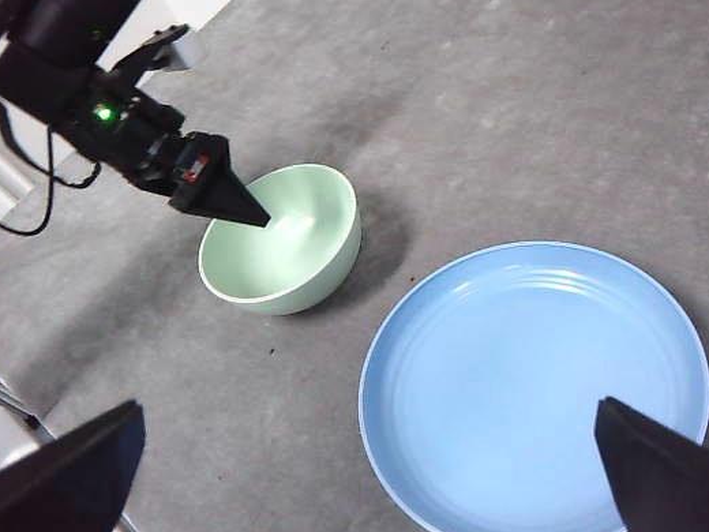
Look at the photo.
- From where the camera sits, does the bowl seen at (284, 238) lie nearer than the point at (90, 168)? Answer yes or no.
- yes
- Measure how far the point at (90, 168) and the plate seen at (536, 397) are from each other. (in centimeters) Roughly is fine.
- 61 centimeters
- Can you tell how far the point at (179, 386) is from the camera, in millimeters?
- 489 millimeters
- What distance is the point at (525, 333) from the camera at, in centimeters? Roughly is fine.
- 39 centimeters
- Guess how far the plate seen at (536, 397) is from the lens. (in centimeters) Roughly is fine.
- 37 centimeters
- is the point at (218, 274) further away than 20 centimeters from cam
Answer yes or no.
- yes
